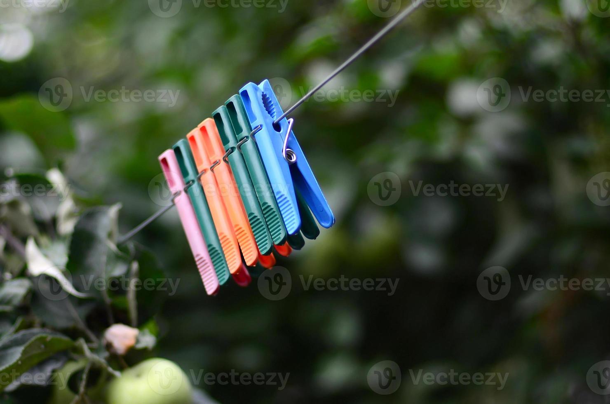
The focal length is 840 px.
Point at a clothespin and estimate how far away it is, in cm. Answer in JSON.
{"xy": [283, 158], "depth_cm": 38.1}
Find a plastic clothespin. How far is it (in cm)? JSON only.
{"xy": [272, 152], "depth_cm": 37.9}
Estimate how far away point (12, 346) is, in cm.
41.5
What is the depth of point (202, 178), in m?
0.410
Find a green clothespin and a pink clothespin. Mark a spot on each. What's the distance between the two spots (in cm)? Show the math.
Green clothespin: pixel (256, 170), depth ≈ 38.3 cm
Pink clothespin: pixel (189, 221), depth ≈ 42.3 cm
Offset across the image ≈ 4.4 cm
Depth offset = 42.3 - 38.3 = 4.0 cm
Total distance = √(offset across the image² + depth offset²) = √(4.4² + 4.0²) = 5.9 cm
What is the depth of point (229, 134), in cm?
39.6
